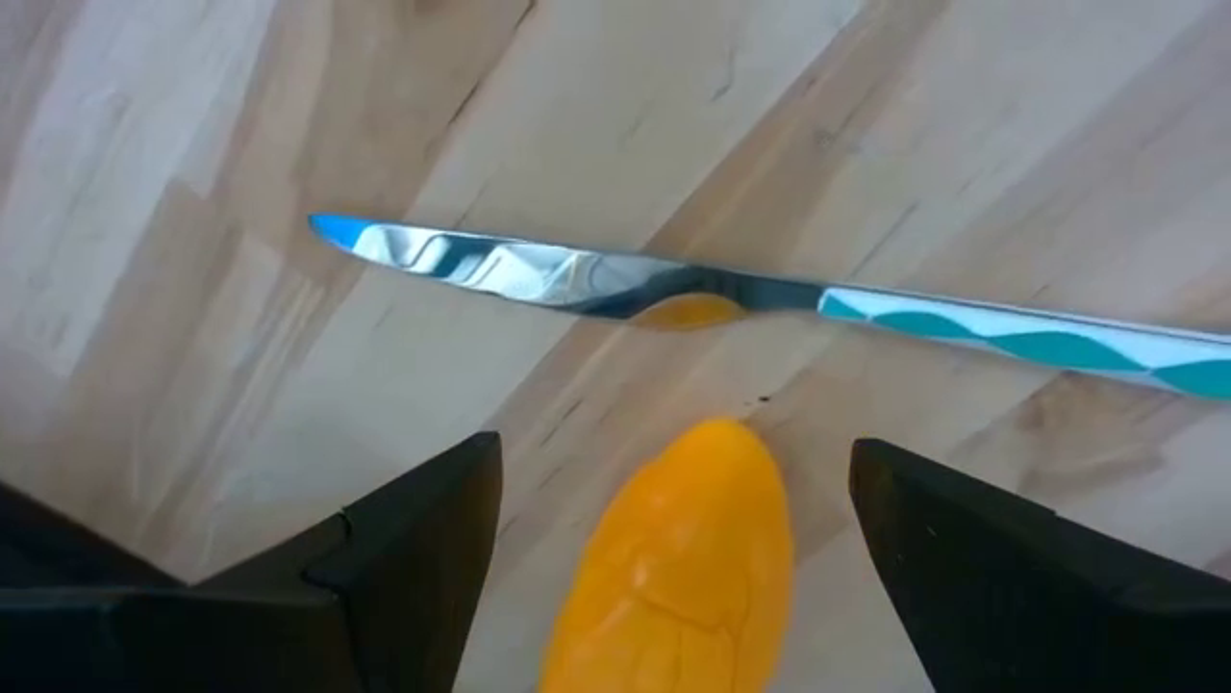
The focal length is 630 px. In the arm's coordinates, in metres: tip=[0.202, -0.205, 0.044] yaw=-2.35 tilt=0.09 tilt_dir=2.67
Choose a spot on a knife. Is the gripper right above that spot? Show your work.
Knife: at (770, 297)
Spot straight below the gripper: (658, 354)
Gap right in the image ≈ 0.024 m
Gap up in the image ≈ 0.015 m
Image right, in the arm's axes = (cos(yaw), sin(yaw)) = (cos(-2.35), sin(-2.35)) = (-0.703, -0.711)
Image up, in the arm's axes = (-sin(yaw), cos(yaw)) = (0.711, -0.703)
Move = gap right × image right + gap up × image up = 0.024 × (-0.703, -0.711) + 0.015 × (0.711, -0.703) = (-0.006, -0.028) m
New position = tip + move = (0.202, -0.205) + (-0.006, -0.028) = (0.196, -0.233) m
Length of the move = √((-0.006)² + (-0.028)²) = 0.029 m
Lined up (within 0.02 m)? 0.029 ≥ 0.02, so no
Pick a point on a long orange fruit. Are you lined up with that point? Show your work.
Long orange fruit: at (678, 555)
Spot straight below the gripper: (658, 354)
Gap right in the image ≈ 0.001 m
Gap up in the image ≈ -0.027 m
Image right, in the arm's axes = (cos(yaw), sin(yaw)) = (cos(-2.35), sin(-2.35)) = (-0.703, -0.711)
Image up, in the arm's axes = (-sin(yaw), cos(yaw)) = (0.711, -0.703)
Move = gap right × image right + gap up × image up = 0.001 × (-0.703, -0.711) + (-0.027) × (0.711, -0.703) = (-0.020, 0.018) m
New position = tip + move = (0.202, -0.205) + (-0.020, 0.018) = (0.182, -0.187) m
Length of the move = √((-0.020)² + 0.018²) = 0.027 m
Lined up (within 0.02 m)? 0.027 ≥ 0.02, so no
